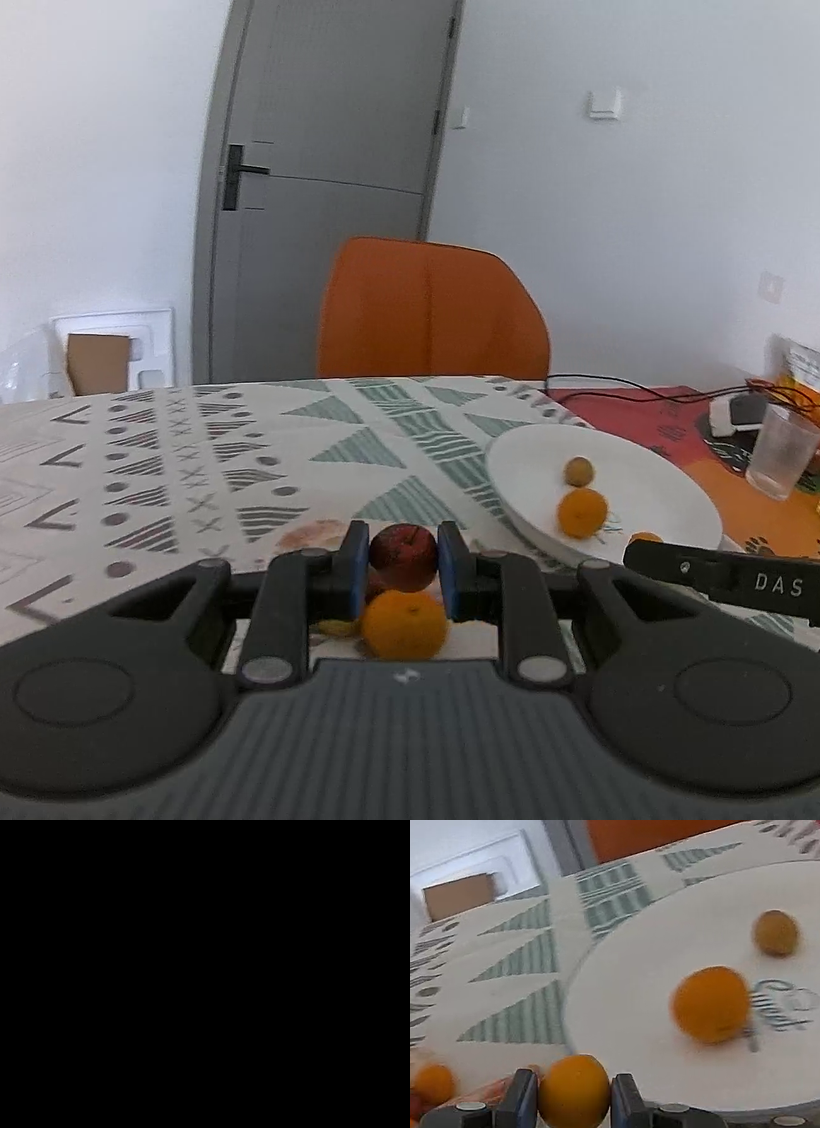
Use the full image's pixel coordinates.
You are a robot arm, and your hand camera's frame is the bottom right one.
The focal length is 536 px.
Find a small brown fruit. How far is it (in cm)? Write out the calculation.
Location: (775, 931)
Edges: (776, 909), (776, 958)
Apparent size = 958 − 909 = 49 px
True size ≈ 2.8 cm
Depth = focal length × true size / apparent size = 536 × 2.8 / 49 = 30.6 cm
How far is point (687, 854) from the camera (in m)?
0.49
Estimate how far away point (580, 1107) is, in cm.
12.2
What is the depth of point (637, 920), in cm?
32.7
